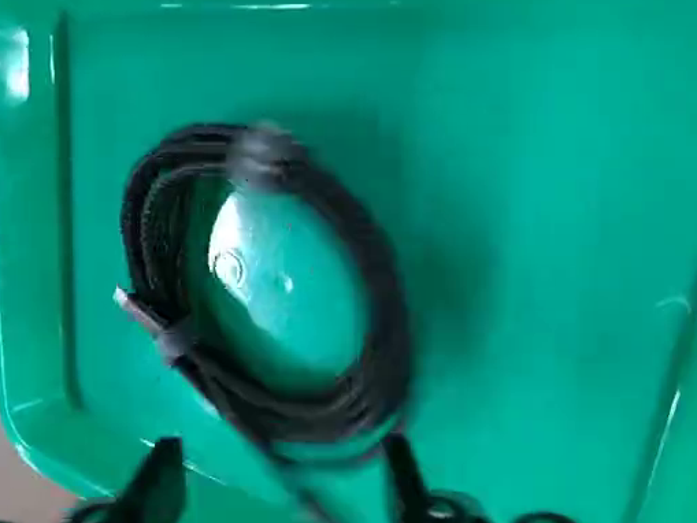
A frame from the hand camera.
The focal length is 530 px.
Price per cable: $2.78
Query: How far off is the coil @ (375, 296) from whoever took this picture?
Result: The depth is 17.6 centimeters.
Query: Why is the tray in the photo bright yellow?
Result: The tray is green, not yellow.
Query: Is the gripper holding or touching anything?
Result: The gripper's fingers are close to the black cable, but it isn't clear whether they are touching it.
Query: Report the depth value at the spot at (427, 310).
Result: About 19.3 centimeters.
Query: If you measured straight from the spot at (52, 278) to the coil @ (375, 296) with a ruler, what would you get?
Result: About 19.5 centimeters, straight-line.
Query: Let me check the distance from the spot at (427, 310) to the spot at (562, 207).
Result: Best guess: 5.6 centimeters.
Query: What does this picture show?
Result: A coiled black cable lies in a shiny green tray, with dark gripper fingers visible at the bottom edge.
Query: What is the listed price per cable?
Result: $2.78 per cable
